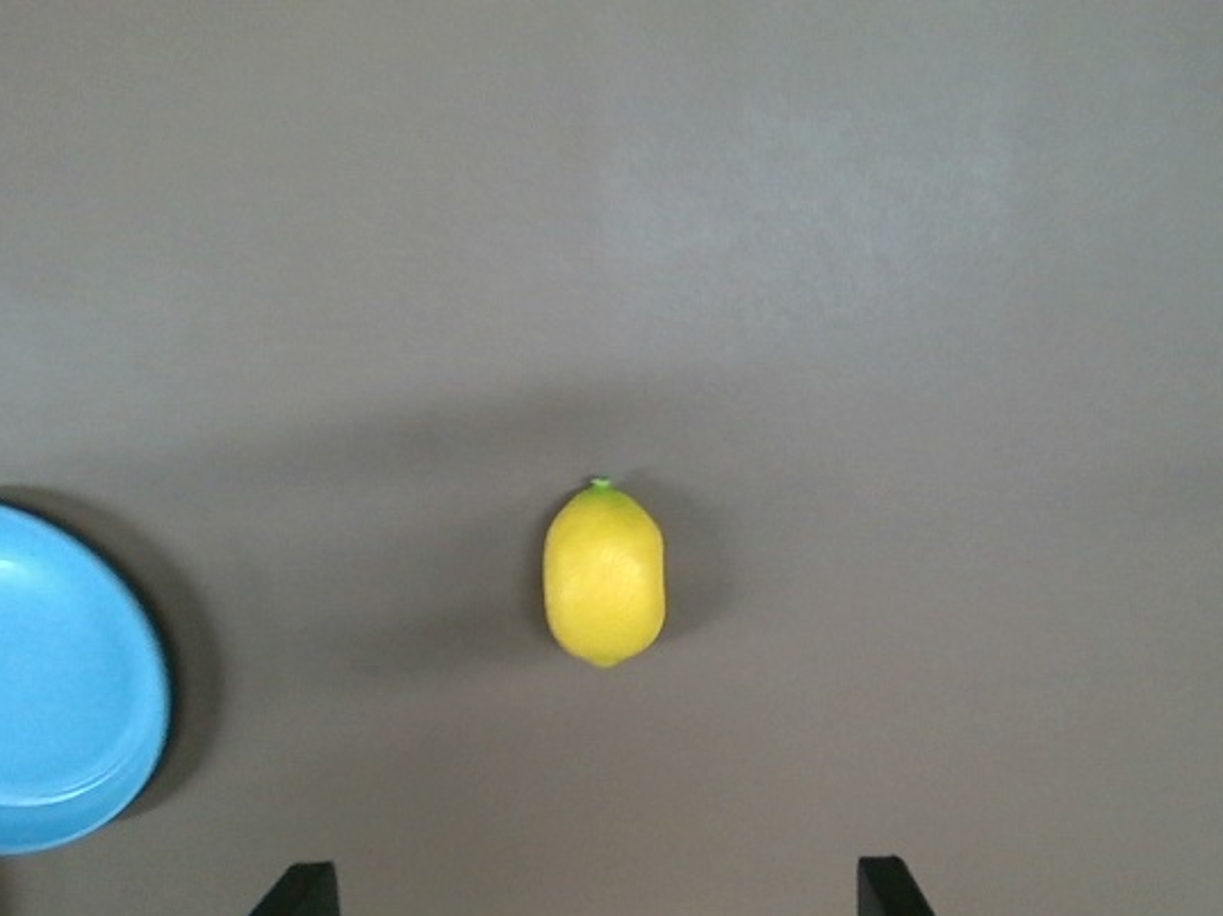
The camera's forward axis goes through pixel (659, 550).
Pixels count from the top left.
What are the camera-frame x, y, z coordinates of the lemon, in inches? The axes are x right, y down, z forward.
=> -1.0, -0.1, 16.1
